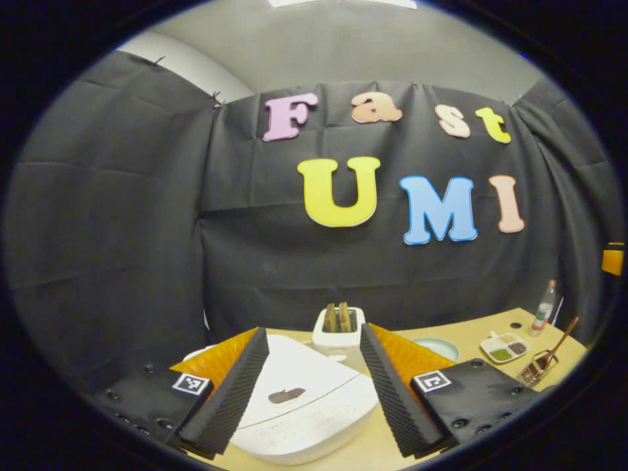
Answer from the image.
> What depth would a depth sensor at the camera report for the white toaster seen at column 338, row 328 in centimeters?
52.0 centimeters
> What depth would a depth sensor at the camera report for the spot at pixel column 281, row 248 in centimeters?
88.5 centimeters
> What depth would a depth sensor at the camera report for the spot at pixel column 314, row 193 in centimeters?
87.4 centimeters
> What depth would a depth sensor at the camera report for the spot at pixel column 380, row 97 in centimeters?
84.2 centimeters
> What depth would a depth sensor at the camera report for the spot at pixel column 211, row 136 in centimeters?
104.2 centimeters
